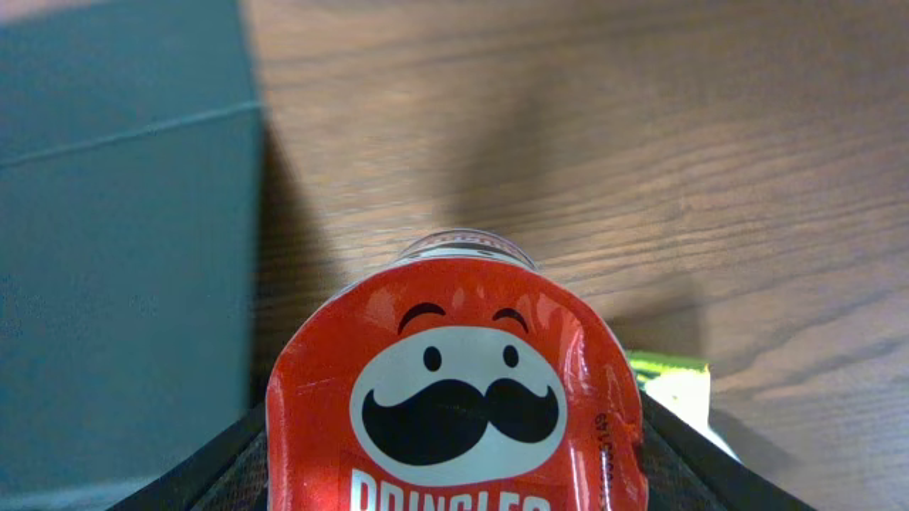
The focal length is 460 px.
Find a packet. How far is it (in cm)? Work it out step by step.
Location: (452, 399)
Endpoints: (274, 370), (629, 370)
Span in the image = 629 - 274 = 355 px
True span: about 5.5 cm
Depth = focal length * true span / span in the image = 460 * 5.5 / 355 = 7.1 cm
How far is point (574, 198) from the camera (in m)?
0.23
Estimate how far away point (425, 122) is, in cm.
24.0
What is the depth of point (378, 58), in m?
0.24
